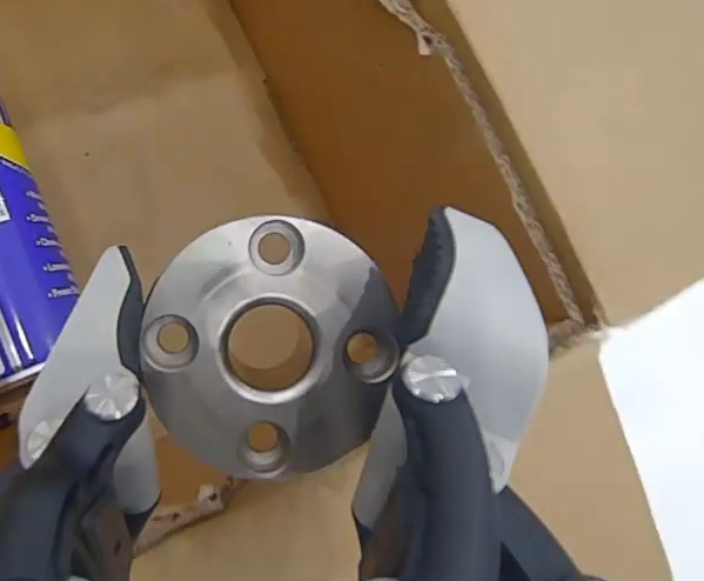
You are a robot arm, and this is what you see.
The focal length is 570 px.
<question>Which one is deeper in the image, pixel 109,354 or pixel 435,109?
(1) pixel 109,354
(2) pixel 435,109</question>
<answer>(2) pixel 435,109</answer>
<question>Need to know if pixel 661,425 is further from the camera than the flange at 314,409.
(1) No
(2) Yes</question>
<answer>(2) Yes</answer>
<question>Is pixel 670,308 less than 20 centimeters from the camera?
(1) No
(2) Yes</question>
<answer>(1) No</answer>
